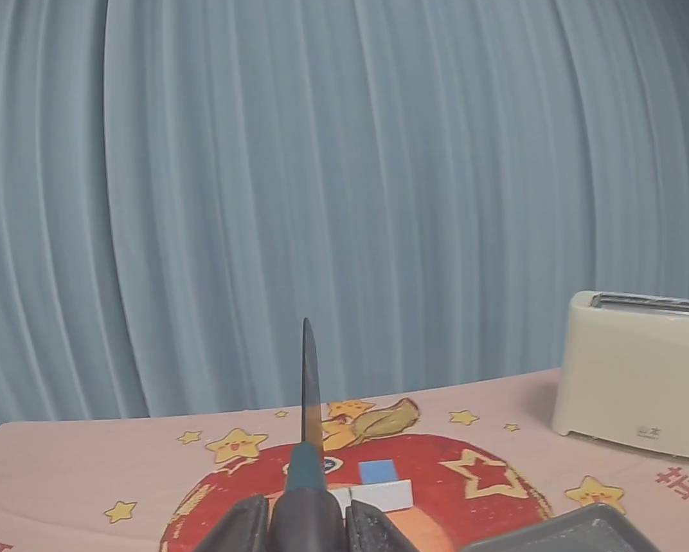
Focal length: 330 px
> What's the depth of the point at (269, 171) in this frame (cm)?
It's roughly 93.2 cm from the lens.
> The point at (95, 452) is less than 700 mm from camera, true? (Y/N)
Y
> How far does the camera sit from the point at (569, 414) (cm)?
Depth: 33.8 cm.
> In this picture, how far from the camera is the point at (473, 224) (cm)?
About 98.8 cm.
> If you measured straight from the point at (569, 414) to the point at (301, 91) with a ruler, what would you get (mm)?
It's about 975 mm.
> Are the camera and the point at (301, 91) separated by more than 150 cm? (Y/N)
N
